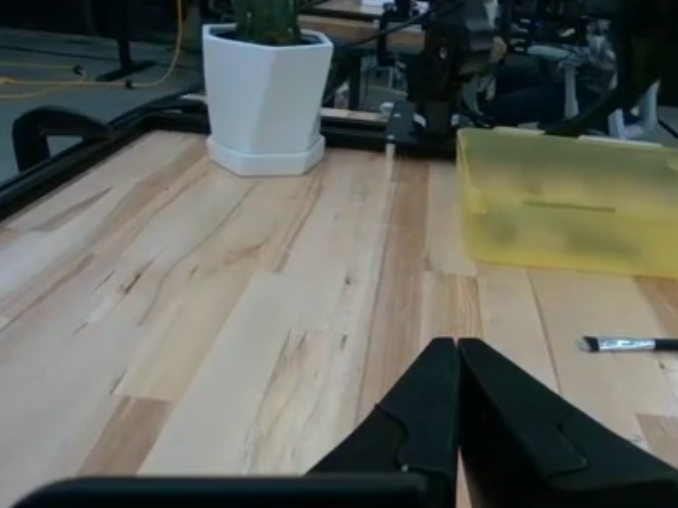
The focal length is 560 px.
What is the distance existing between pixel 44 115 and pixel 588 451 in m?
0.702

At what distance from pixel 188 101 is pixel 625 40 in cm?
56.6

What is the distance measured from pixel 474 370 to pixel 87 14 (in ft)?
18.308

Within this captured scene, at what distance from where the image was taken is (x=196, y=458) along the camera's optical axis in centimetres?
28.9

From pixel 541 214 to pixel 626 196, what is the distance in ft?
0.734

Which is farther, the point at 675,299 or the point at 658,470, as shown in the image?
the point at 675,299

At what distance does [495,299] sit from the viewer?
1.392 feet

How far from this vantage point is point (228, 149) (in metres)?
0.633

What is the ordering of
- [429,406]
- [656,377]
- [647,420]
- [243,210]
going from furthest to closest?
[243,210] > [656,377] > [647,420] > [429,406]

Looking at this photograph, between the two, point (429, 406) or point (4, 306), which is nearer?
point (429, 406)

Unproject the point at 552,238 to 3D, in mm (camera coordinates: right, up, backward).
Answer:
(180, 13, -457)

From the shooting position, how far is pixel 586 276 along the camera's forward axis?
18.05 inches

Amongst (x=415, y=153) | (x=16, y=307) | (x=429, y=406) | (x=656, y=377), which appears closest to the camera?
(x=429, y=406)

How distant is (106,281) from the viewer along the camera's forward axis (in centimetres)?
43.3

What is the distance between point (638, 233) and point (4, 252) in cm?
50.8

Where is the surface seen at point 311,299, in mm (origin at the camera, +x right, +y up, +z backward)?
(-19, -33, -419)

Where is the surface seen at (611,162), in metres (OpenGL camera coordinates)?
(0.307, 0.104, -0.602)

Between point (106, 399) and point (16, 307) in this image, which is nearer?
point (106, 399)

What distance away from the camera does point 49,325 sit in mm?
386

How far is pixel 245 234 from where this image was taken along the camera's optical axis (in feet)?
1.666

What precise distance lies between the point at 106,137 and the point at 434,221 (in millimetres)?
384

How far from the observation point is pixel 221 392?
0.331 m

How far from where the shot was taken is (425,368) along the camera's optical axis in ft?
0.290
